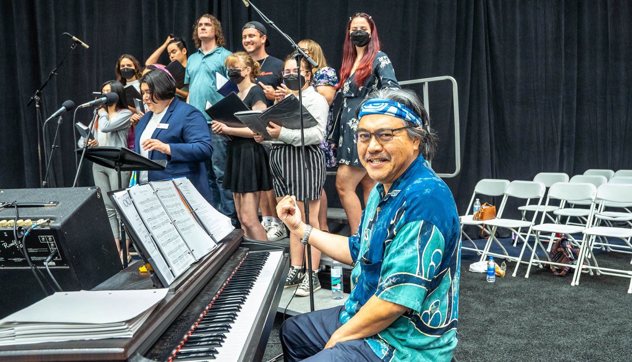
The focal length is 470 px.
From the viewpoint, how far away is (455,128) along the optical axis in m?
3.64

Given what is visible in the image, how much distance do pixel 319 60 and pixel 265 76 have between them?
471mm

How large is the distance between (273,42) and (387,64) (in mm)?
2501

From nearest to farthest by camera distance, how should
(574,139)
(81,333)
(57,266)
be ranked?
(81,333) → (57,266) → (574,139)

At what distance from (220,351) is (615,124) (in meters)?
7.25

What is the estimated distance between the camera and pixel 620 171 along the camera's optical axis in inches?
239

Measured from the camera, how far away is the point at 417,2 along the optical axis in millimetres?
5441

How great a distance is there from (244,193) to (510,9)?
465 centimetres

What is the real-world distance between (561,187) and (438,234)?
4.00 m

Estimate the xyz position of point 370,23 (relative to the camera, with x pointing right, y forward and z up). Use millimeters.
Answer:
(367, 3117, 1058)

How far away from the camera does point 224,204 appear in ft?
13.4

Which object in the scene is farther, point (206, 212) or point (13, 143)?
point (13, 143)

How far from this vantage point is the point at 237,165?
10.6 feet

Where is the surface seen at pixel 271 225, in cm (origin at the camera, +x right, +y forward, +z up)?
(-36, 374, -36)

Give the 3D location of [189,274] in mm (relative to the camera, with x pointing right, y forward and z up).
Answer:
(-366, 1347, -270)

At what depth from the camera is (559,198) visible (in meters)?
4.63

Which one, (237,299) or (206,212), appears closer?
(237,299)

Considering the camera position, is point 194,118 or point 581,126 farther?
point 581,126

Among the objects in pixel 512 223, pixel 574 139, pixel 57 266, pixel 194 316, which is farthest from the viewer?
pixel 574 139

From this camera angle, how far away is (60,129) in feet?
17.4

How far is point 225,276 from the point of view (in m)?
1.63

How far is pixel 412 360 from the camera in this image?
1.30 meters

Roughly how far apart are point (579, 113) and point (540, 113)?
2.57 ft
